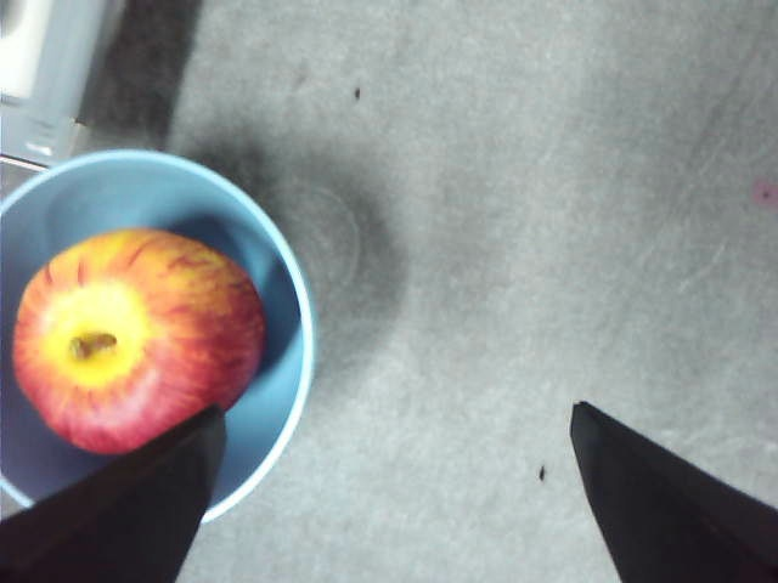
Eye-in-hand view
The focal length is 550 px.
1. If someone wants to set a spoon beside the apple seen at (135, 334) on the same side as the gripper, which side, right or left, in the camera's view should they use?
Right
2. If this photo were flipped horizontally, which side would the apple seen at (135, 334) be on, right or left?
Right
